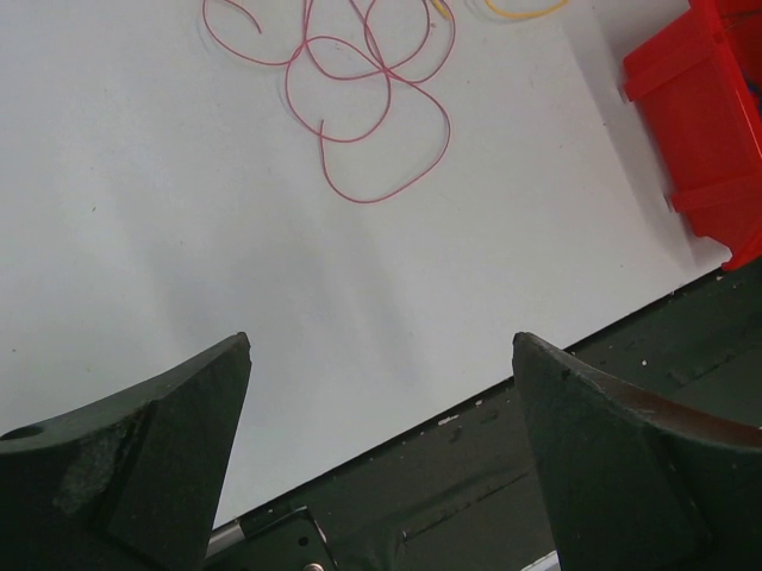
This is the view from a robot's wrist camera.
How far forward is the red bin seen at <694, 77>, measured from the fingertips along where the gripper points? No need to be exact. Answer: 21 centimetres
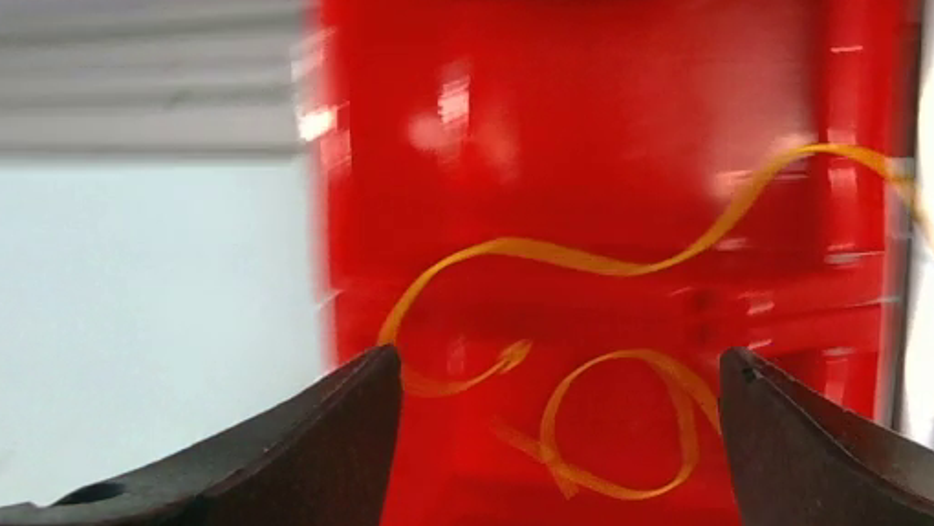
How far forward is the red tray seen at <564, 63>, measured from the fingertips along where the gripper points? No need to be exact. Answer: 16 centimetres
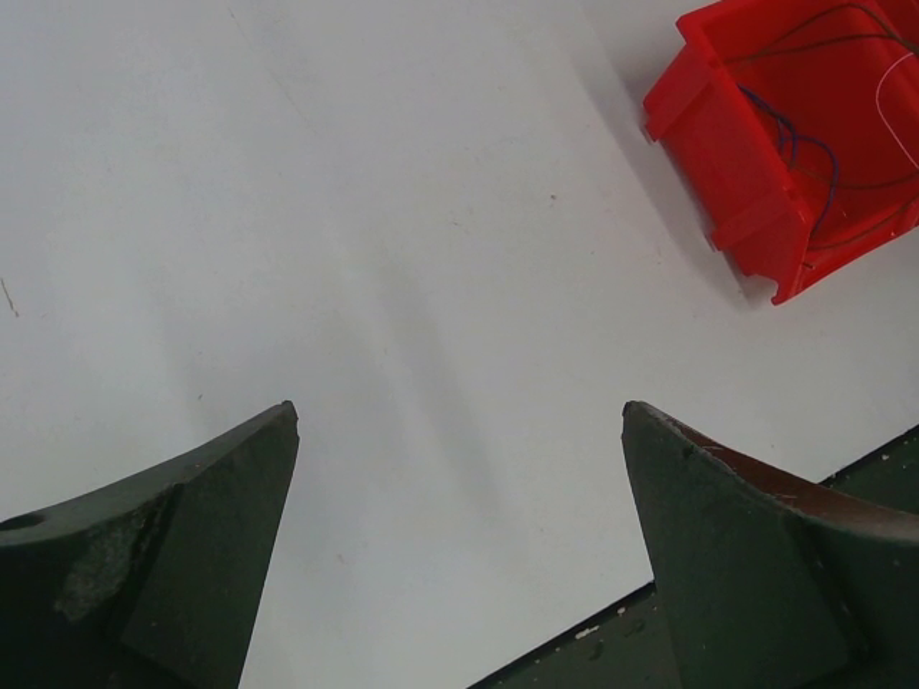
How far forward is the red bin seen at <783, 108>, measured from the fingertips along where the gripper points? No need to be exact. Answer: 31 centimetres
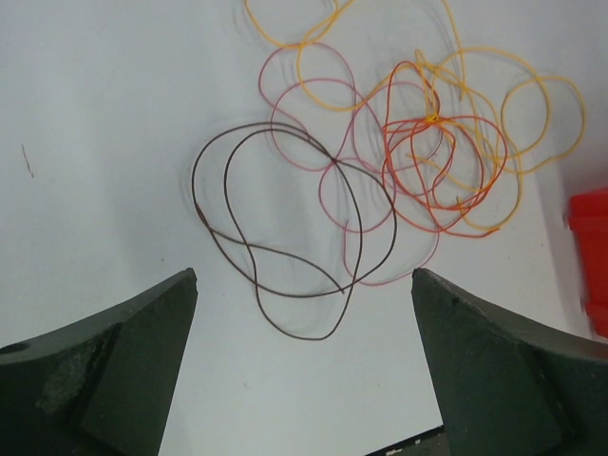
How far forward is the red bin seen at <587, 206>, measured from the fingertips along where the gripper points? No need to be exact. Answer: 16 centimetres
